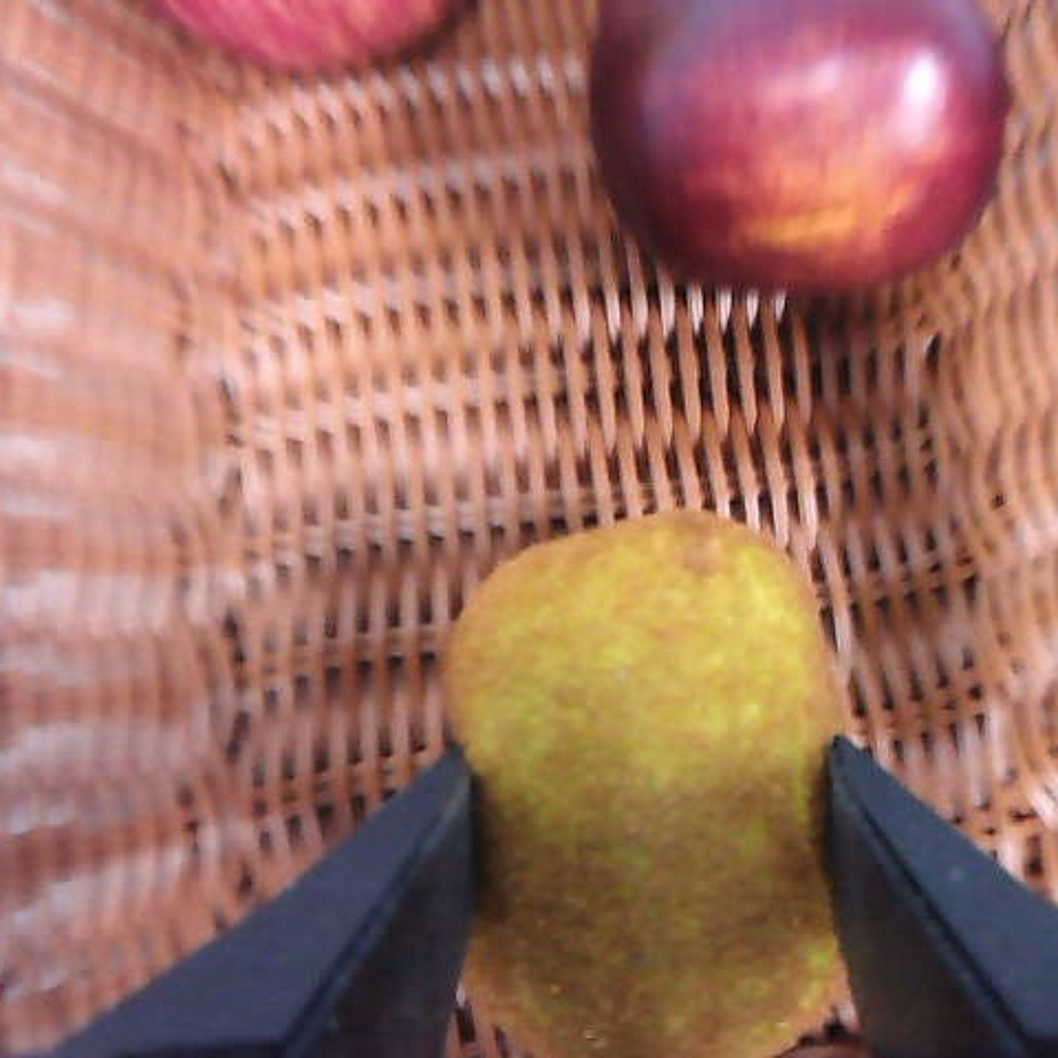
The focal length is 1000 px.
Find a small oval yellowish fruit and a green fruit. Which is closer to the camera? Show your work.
Small oval yellowish fruit: at (794, 144), depth ≈ 13.9 cm
Green fruit: at (635, 673), depth ≈ 10.9 cm
Depths: 10.9 < 13.9
Answer: green fruit
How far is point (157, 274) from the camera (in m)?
0.176
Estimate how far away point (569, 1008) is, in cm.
11.1
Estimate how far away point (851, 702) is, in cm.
17.6
